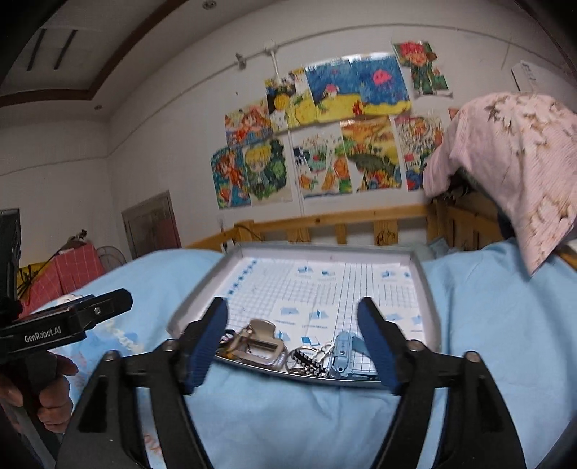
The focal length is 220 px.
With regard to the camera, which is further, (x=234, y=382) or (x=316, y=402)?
(x=234, y=382)

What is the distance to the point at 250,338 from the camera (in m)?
0.233

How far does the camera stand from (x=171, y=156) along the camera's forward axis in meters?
1.370

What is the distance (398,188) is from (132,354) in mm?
1113

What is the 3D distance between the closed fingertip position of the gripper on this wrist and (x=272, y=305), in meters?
0.198

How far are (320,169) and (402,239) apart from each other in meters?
0.526

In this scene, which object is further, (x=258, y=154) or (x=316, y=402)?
(x=258, y=154)

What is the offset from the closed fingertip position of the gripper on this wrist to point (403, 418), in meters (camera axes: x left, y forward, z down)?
(-0.030, -0.089, 0.011)

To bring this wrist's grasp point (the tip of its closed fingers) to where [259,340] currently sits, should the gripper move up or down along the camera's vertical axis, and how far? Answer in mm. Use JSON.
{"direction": "down", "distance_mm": 72}

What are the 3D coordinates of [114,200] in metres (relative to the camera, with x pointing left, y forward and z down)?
(1.915, 1.827, -0.472)

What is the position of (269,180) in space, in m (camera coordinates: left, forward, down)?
(0.112, 1.162, -0.340)

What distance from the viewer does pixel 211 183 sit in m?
1.302

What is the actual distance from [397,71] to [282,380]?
126.4 cm

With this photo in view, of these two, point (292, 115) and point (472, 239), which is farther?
point (292, 115)

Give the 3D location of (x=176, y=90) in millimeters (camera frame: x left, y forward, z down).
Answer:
(864, 1214, -1160)

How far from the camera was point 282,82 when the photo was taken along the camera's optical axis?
0.975 m

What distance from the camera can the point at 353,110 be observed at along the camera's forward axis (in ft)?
2.974

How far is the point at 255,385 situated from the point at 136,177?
2065 millimetres

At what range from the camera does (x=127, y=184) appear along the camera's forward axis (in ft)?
5.441

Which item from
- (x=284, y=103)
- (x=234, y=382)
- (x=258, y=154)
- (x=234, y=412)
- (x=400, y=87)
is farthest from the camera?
(x=258, y=154)

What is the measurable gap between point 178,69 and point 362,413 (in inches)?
80.65

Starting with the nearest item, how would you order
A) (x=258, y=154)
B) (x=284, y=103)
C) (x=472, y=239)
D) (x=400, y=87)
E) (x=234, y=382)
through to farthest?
(x=234, y=382) → (x=472, y=239) → (x=400, y=87) → (x=284, y=103) → (x=258, y=154)

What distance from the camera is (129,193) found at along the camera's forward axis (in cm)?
167.9

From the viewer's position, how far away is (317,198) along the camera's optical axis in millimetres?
1100

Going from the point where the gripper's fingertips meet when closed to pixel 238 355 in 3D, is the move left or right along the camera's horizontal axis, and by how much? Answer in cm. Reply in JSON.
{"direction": "left", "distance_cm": 5.8}

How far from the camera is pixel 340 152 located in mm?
994

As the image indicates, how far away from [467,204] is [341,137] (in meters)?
0.654
